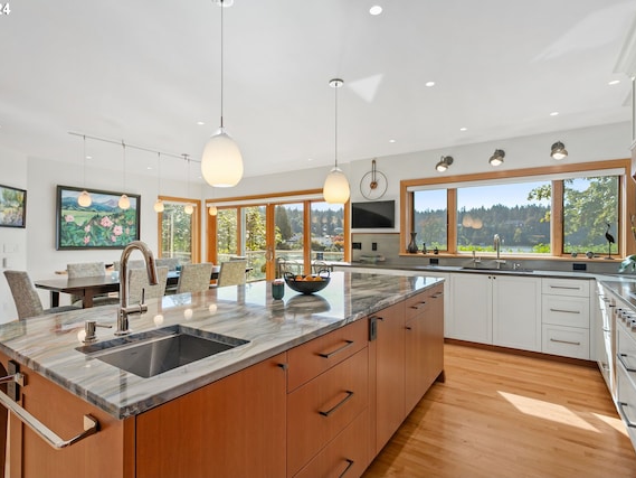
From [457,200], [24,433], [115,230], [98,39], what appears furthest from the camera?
[115,230]

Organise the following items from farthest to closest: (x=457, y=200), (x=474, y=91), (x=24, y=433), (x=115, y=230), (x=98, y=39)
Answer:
(x=115, y=230) > (x=457, y=200) > (x=474, y=91) > (x=98, y=39) > (x=24, y=433)

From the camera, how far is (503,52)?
2.34m

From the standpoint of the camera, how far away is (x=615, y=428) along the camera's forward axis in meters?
2.37

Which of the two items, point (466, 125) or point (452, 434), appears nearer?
point (452, 434)

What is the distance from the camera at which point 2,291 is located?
4681 millimetres

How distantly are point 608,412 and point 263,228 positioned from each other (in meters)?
5.86

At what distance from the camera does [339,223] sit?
242 inches

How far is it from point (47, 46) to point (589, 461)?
4239 millimetres

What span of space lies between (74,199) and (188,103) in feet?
13.0

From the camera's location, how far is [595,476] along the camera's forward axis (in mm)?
1901

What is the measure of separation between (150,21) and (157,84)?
2.90 ft

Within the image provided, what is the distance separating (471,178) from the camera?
459 cm

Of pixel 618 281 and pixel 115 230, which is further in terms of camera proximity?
pixel 115 230

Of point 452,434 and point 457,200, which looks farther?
point 457,200

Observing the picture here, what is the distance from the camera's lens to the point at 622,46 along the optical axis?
222 centimetres

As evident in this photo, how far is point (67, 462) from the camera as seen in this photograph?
993 mm

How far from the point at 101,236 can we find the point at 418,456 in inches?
244

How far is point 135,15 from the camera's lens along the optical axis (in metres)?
1.94

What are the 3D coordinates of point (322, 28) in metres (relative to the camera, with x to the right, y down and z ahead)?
(0.03, -1.26, 2.07)

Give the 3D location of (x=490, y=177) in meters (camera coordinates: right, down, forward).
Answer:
(2.22, -0.79, 4.46)

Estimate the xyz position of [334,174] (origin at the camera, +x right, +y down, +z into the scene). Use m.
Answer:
(0.14, -0.55, 2.92)

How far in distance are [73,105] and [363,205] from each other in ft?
12.5
